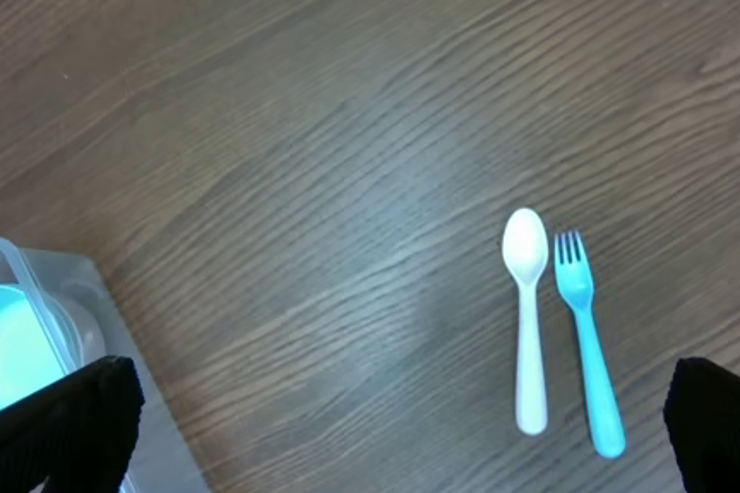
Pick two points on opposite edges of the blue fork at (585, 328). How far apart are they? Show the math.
Physical span ≈ 15.8 cm
Edge pixels: (563, 233), (615, 456)
Span in the image = sqrt((615 - 563)^2 + (456 - 233)^2) = 229 px
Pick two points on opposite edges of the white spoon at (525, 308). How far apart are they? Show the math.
Physical span ≈ 15.8 cm
Edge pixels: (525, 209), (525, 432)
Span in the image = 432 - 209 = 223 px
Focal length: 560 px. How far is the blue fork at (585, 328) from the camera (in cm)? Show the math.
Depth = focal length * physical span / span in the image = 560 * 15.8 / 229 = 38.6 cm
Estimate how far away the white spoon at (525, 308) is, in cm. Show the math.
Depth = focal length * physical span / span in the image = 560 * 15.8 / 223 = 39.7 cm
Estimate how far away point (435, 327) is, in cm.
41.6
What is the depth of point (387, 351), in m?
0.417
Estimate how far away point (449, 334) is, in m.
0.414
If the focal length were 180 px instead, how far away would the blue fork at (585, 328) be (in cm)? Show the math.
Depth = focal length * physical span / span in the image = 180 * 15.8 / 229 = 12.4 cm
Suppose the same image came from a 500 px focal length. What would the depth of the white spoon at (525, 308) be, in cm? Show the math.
Depth = focal length * physical span / span in the image = 500 * 15.8 / 223 = 35.4 cm
